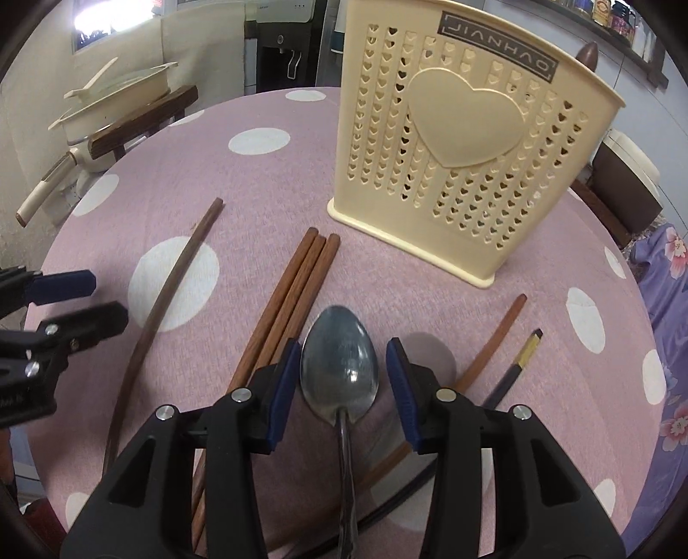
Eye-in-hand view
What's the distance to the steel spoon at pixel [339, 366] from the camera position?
around 0.114 m
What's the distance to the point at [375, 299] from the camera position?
around 0.153 m
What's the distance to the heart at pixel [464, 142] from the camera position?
around 0.106 m
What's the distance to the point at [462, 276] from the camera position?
around 0.168 m
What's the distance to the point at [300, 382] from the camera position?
around 0.119 m
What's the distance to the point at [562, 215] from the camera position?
around 0.265 m
